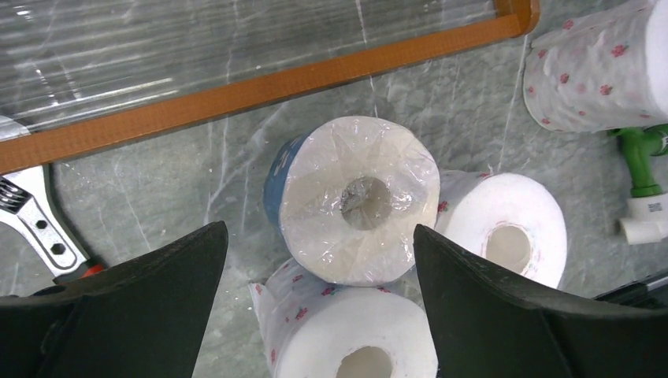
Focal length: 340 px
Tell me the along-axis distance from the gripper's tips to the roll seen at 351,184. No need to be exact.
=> 5 centimetres
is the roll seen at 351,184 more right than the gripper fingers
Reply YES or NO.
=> YES
